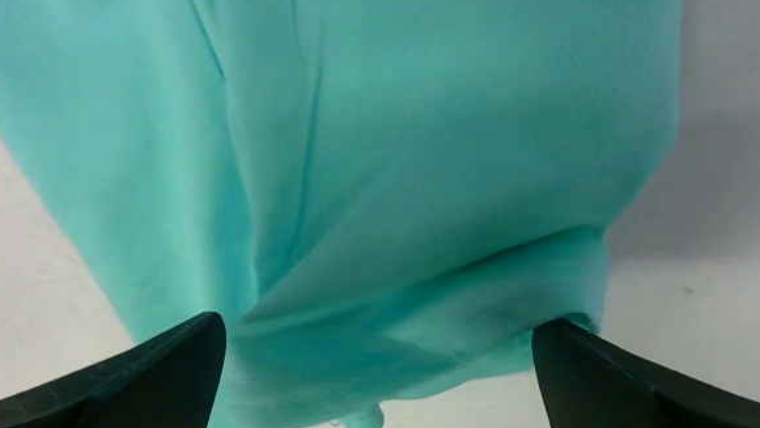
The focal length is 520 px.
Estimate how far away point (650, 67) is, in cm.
13.6
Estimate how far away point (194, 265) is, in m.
0.199
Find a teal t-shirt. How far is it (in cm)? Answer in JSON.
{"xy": [372, 151], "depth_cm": 16.1}
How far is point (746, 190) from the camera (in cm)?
15.1
